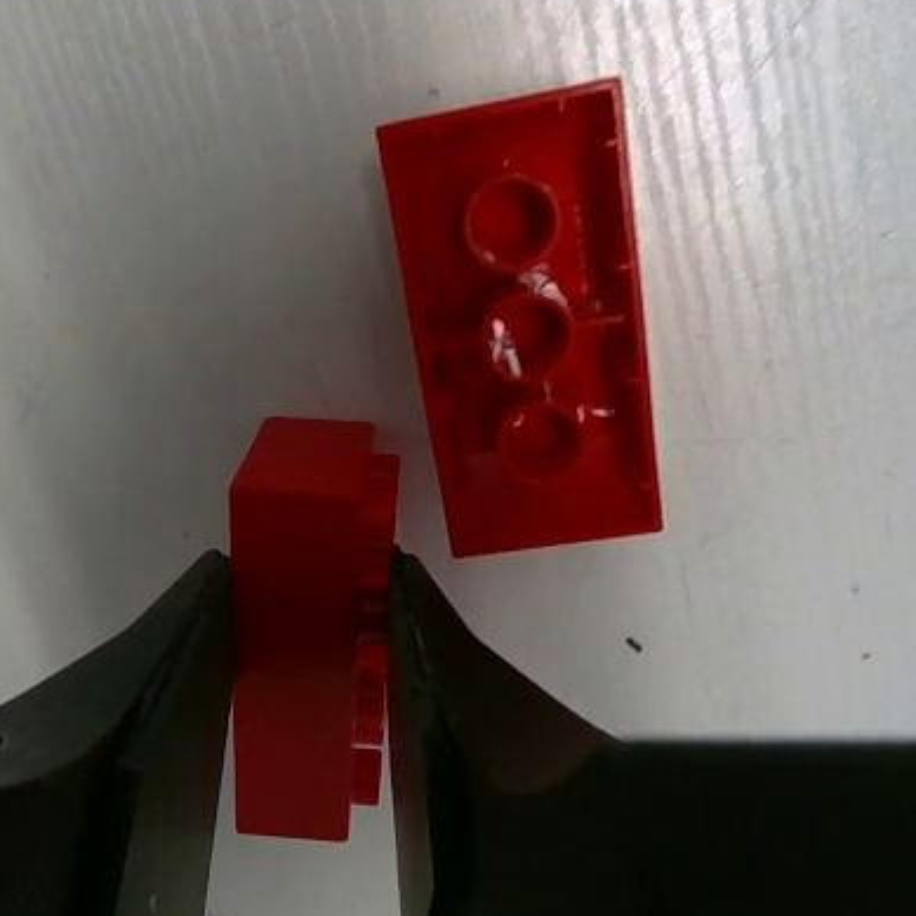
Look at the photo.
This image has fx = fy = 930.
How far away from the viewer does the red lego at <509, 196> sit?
About 12.3 cm.
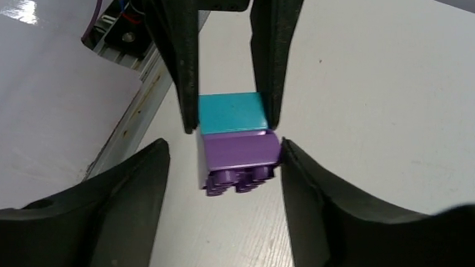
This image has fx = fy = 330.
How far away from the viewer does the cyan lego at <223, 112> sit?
About 14.9 cm.
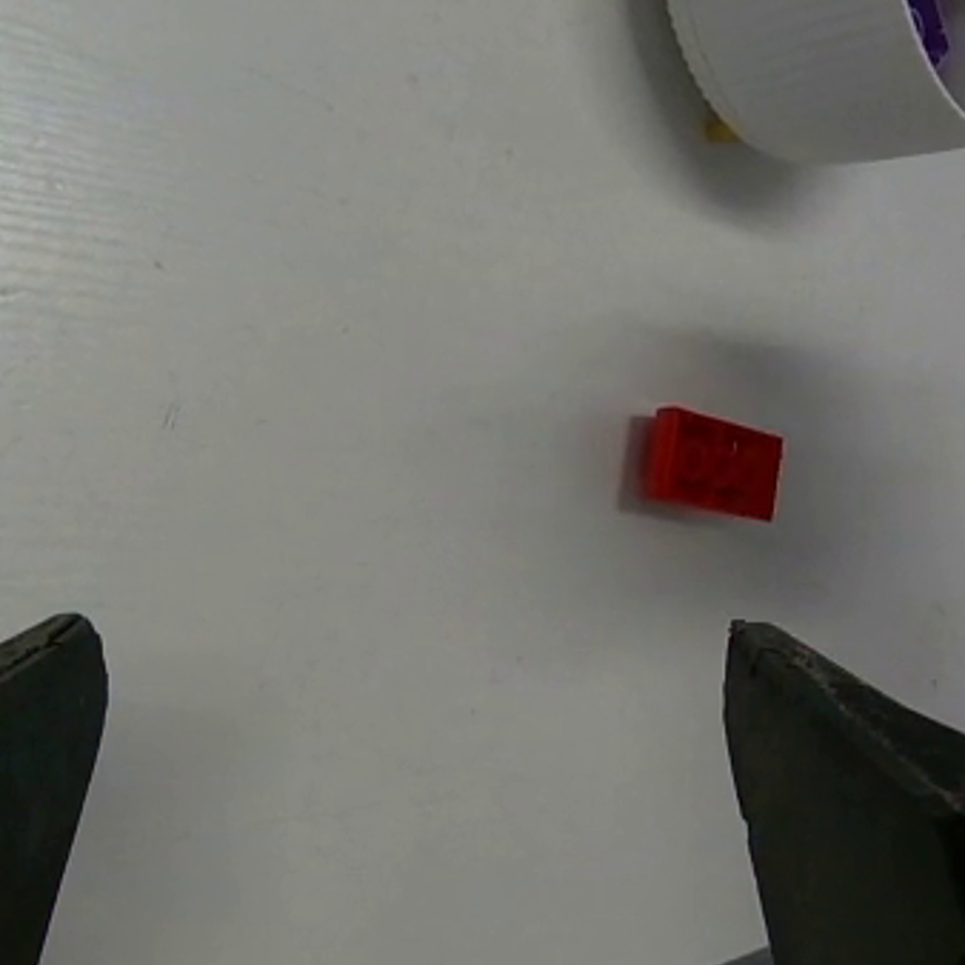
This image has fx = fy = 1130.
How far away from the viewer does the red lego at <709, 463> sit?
About 38.7 cm.
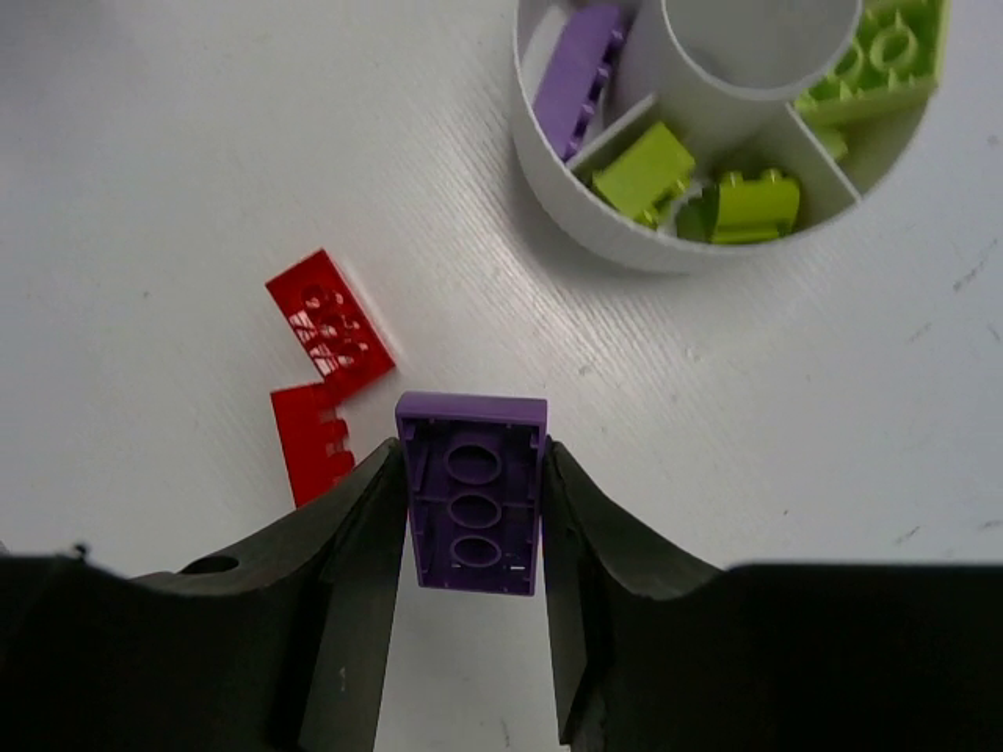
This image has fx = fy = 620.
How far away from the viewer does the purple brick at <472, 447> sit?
About 13.8 cm.
